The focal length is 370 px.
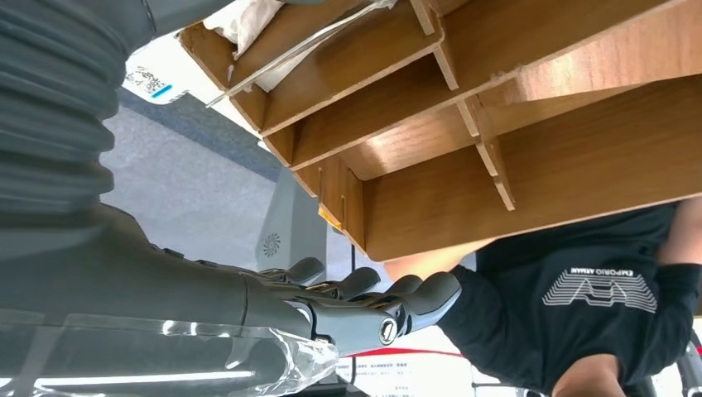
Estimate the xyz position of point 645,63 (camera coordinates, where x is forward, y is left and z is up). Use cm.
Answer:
(14.7, -11.8, 5.4)

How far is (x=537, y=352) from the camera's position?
2.339 feet

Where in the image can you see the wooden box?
(530, 183)

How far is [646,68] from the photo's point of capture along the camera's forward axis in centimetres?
14.8

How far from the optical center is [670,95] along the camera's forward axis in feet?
0.560

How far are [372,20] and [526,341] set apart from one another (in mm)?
735

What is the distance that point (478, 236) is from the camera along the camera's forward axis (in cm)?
19.8

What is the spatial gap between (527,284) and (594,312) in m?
0.140

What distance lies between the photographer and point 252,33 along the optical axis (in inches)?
6.76

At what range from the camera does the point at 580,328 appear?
0.717 m

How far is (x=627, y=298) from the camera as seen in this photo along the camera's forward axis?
2.397 feet

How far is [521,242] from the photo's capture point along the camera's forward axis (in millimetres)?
769

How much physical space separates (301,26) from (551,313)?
2.516 feet

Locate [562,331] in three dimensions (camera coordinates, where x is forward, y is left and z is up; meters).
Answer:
(0.717, -0.413, -0.260)
